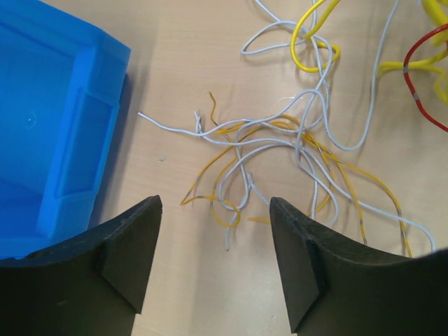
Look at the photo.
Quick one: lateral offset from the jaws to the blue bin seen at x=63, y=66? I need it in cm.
left by 14.1 centimetres

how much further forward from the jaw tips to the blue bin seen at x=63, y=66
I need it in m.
0.147 metres

